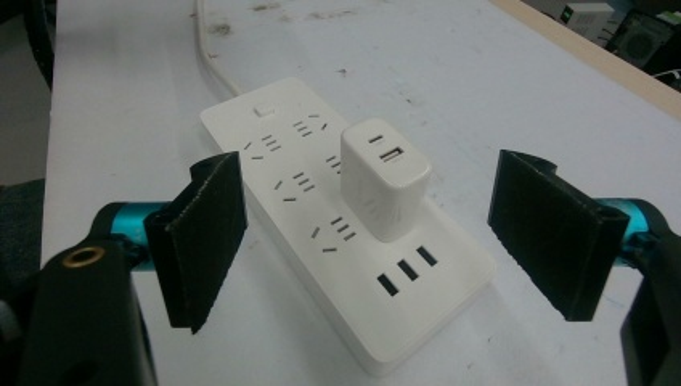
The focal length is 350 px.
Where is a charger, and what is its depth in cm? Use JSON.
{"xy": [384, 176], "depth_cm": 16.0}
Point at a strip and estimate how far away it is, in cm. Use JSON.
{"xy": [289, 172], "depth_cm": 22.4}
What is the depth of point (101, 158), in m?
0.271
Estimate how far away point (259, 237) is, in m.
0.229
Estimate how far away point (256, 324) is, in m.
0.194
